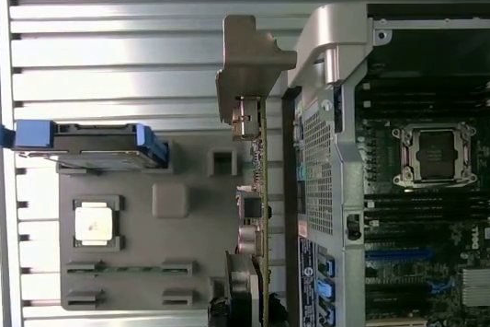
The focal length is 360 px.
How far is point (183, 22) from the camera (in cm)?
43.3
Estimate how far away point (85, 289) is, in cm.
43.2
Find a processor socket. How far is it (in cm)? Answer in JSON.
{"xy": [435, 149], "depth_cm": 42.3}
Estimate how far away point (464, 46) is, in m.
0.317
